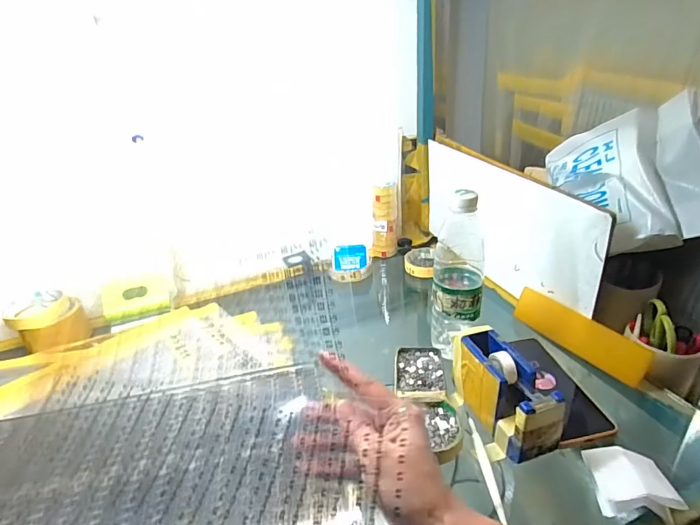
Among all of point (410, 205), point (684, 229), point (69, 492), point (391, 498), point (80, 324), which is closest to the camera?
point (391, 498)

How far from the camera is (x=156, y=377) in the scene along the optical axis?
0.677 m

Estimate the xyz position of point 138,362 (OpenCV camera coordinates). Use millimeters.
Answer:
(-335, 159, 689)

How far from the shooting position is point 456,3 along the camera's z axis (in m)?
0.938

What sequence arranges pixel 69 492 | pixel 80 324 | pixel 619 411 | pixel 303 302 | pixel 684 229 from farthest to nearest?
pixel 80 324 > pixel 619 411 > pixel 684 229 > pixel 69 492 > pixel 303 302

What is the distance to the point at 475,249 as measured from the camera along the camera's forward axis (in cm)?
77.3

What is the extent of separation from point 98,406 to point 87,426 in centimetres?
2.0

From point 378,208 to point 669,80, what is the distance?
470 millimetres

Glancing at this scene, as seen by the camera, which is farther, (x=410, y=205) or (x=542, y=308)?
(x=410, y=205)

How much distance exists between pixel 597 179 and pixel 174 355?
651 millimetres

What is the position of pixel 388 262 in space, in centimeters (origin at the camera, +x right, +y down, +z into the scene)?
(8.2, 0.0, 93.1)

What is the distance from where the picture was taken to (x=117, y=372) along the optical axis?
69.2 centimetres

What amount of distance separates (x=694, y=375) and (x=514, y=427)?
0.995 ft

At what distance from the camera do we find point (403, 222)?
962mm

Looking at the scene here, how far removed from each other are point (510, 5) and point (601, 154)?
1.294ft

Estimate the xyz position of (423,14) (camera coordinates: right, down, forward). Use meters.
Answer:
(0.130, -0.436, 0.765)

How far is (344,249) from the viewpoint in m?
0.817

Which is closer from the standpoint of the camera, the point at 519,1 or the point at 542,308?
the point at 542,308

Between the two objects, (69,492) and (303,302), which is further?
(69,492)

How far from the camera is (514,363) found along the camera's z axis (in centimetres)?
45.7

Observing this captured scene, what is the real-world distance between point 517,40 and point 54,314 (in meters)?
0.923

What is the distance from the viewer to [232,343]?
635 millimetres

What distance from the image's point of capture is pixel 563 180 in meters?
0.631
